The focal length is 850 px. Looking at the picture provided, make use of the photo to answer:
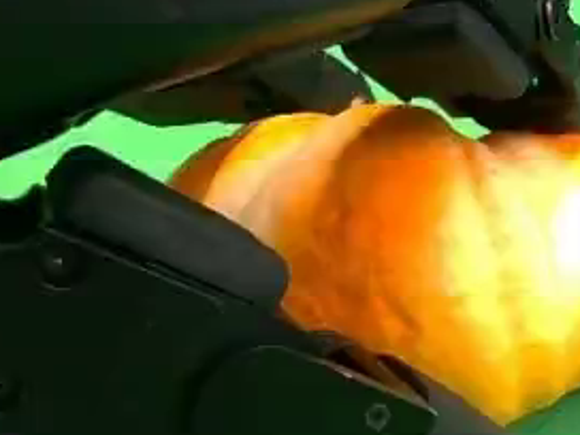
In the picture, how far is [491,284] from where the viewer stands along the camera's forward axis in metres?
0.125

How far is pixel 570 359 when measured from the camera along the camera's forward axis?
5.17 inches

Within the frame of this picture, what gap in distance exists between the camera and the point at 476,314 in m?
0.124

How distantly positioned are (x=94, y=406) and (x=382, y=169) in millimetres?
61

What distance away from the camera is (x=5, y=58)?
6.7cm

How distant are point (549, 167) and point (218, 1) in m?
0.080

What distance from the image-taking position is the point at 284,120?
0.476 feet

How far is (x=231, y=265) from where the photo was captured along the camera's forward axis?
0.093m

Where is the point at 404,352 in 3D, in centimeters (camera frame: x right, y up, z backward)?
(1.7, -2.0, -12.4)

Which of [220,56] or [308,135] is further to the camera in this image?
[308,135]

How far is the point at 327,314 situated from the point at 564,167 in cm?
4.8

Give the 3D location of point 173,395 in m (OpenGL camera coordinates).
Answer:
(-0.011, -0.018, -0.087)

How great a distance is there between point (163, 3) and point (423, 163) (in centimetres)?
6.5

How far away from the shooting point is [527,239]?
128 mm

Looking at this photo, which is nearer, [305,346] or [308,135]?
[305,346]

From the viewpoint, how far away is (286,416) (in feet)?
0.295

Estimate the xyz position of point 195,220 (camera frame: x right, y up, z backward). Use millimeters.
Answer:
(-10, 0, -91)

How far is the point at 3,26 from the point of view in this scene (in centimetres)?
6.7

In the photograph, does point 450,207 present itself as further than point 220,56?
Yes

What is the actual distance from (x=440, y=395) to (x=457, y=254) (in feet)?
0.099
